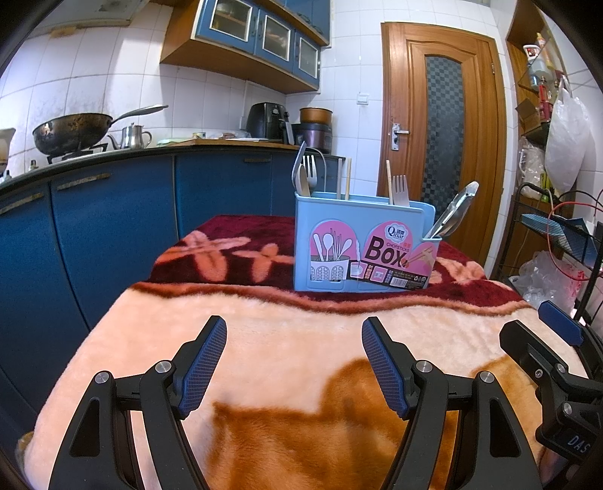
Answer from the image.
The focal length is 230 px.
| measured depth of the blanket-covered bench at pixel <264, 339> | 18.9 centimeters. |
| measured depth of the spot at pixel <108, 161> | 39.8 centimeters. |
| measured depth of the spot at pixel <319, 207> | 23.4 centimeters. |
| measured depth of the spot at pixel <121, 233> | 49.7 centimeters. |
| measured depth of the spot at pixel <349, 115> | 139.3 centimeters. |
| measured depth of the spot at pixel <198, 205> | 70.3 centimeters. |
